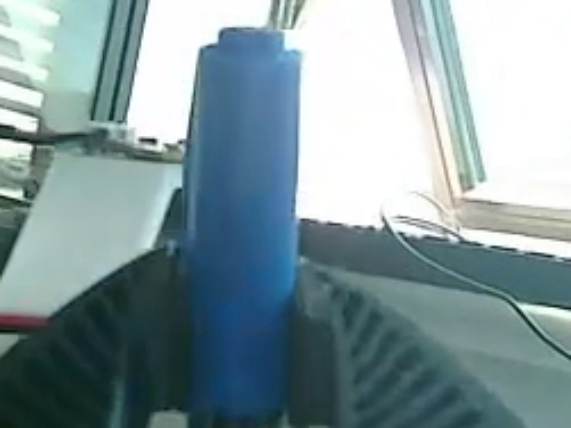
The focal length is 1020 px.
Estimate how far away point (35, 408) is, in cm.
9.8
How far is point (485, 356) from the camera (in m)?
0.54
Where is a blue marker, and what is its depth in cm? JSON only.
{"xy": [240, 249], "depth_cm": 12.3}
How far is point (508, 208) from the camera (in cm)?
104.4
